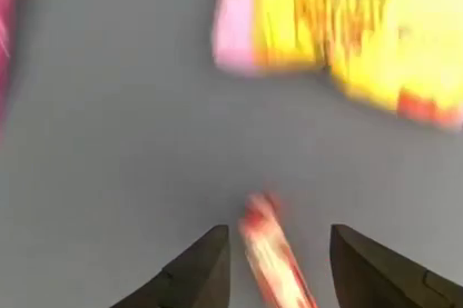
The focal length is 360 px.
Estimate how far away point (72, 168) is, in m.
0.103
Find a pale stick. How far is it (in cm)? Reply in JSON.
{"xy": [286, 288], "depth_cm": 11.9}
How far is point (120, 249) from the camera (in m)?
0.113
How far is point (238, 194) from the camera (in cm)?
11.3
